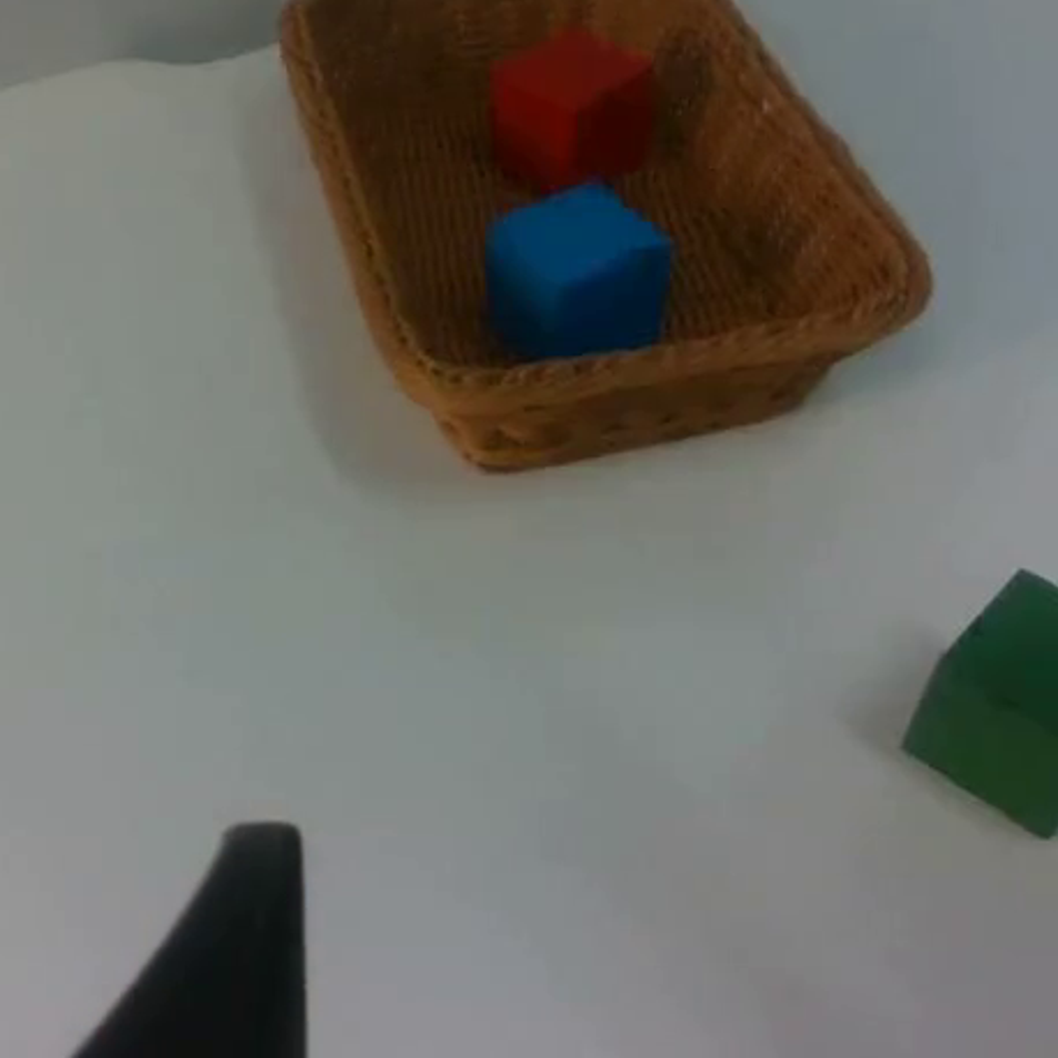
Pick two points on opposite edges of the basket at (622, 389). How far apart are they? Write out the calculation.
Actual span ≈ 19.9 cm
Edges: (343, 246), (837, 136)
Apparent span = √((837 − 343)² + (246 − 136)²) = 506 px
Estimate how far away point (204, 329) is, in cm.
59.7
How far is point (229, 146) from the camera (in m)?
0.69
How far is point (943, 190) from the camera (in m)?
0.63
